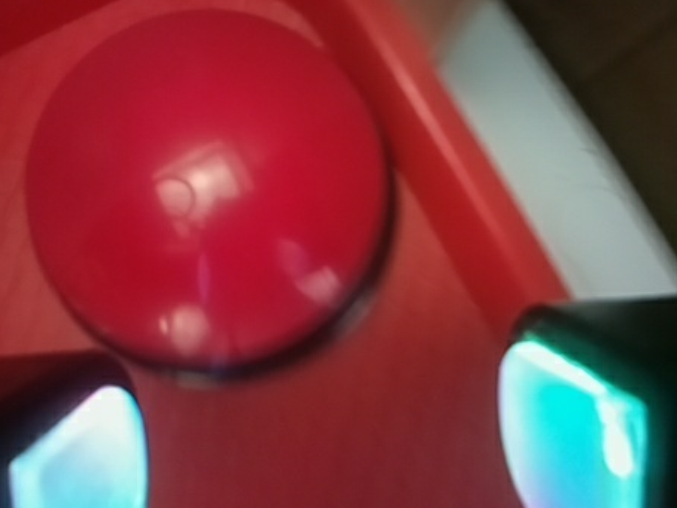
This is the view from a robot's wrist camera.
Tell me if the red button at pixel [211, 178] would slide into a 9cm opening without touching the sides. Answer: Yes.
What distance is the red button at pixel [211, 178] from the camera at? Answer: The depth is 9cm.
